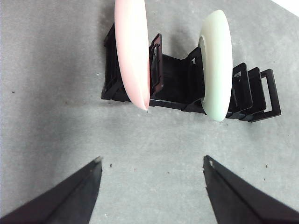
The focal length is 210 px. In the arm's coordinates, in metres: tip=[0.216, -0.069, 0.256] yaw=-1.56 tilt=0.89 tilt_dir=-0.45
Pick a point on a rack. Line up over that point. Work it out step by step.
Rack: pixel (187, 88)
Spot straight below the gripper: (78, 189)
Error right in the image ≈ 0.191 m
Error up in the image ≈ 0.204 m
Image right, in the arm's axes = (cos(yaw), sin(yaw)) = (cos(-1.56), sin(-1.56)) = (0.011, -1.000)
Image up, in the arm's axes = (-sin(yaw), cos(yaw)) = (1.000, 0.011)
Move = error right · image right + error up · image up = 0.191 · (0.011, -1.000) + 0.204 · (1.000, 0.011) = (0.206, -0.189) m
Target = tip + move = (0.216, -0.069) + (0.206, -0.189) = (0.422, -0.258) m
Distance to move = √(0.206² + (-0.189)²) = 0.280 m
Already lined up (within 0.02 m)? 0.280 ≥ 0.02, so no
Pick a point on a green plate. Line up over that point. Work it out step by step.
Green plate: pixel (215, 63)
Spot straight below the gripper: (78, 189)
Error right in the image ≈ 0.150 m
Error up in the image ≈ 0.173 m
Image right, in the arm's axes = (cos(yaw), sin(yaw)) = (cos(-1.56), sin(-1.56)) = (0.011, -1.000)
Image up, in the arm's axes = (-sin(yaw), cos(yaw)) = (1.000, 0.011)
Move = error right · image right + error up · image up = 0.150 · (0.011, -1.000) + 0.173 · (1.000, 0.011) = (0.175, -0.148) m
Target = tip + move = (0.216, -0.069) + (0.175, -0.148) = (0.391, -0.217) m
Distance to move = √(0.175² + (-0.148)²) = 0.229 m
Already lined up (within 0.02 m)? 0.229 ≥ 0.02, so no
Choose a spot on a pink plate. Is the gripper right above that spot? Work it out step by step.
Pink plate: pixel (133, 51)
Spot straight below the gripper: (78, 189)
Error right in the image ≈ 0.017 m
Error up in the image ≈ 0.146 m
Image right, in the arm's axes = (cos(yaw), sin(yaw)) = (cos(-1.56), sin(-1.56)) = (0.011, -1.000)
Image up, in the arm's axes = (-sin(yaw), cos(yaw)) = (1.000, 0.011)
Move = error right · image right + error up · image up = 0.017 · (0.011, -1.000) + 0.146 · (1.000, 0.011) = (0.146, -0.015) m
Target = tip + move = (0.216, -0.069) + (0.146, -0.015) = (0.362, -0.084) m
Distance to move = √(0.146² + (-0.015)²) = 0.147 m
Lined up (within 0.02 m)? 0.147 ≥ 0.02, so no
